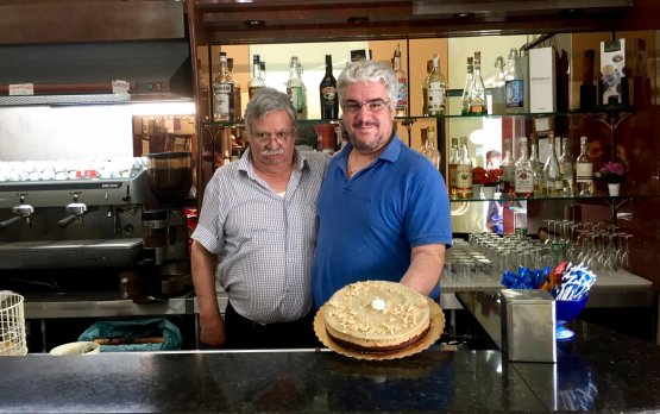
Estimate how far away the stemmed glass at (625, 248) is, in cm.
332.2
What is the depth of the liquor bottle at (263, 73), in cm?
347.3
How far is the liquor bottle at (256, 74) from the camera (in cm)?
348.6
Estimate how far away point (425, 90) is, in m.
3.428
